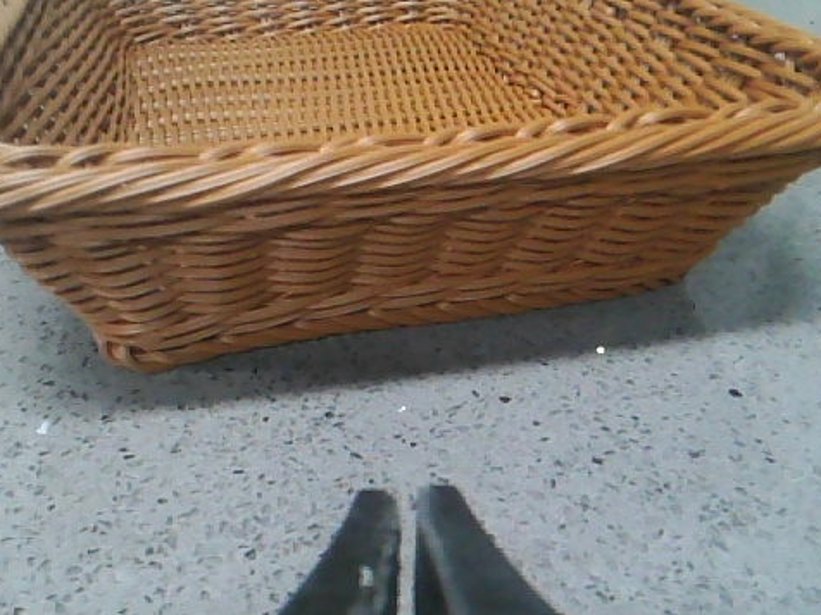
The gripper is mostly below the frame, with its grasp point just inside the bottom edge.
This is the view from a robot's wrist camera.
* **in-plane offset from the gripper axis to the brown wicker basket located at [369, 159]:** 0.5 cm left, 4.7 cm up
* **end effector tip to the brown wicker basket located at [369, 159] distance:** 9.3 cm
